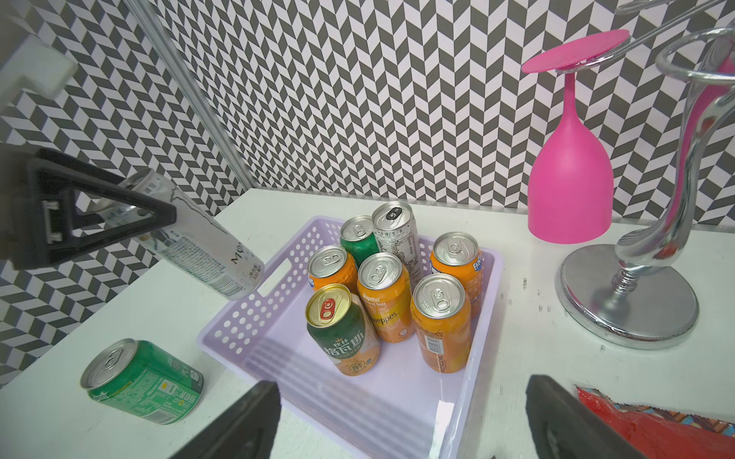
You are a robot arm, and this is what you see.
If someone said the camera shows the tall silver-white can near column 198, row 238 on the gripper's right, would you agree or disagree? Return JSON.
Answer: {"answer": "disagree"}
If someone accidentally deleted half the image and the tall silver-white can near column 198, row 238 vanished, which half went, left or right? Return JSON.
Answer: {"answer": "left"}
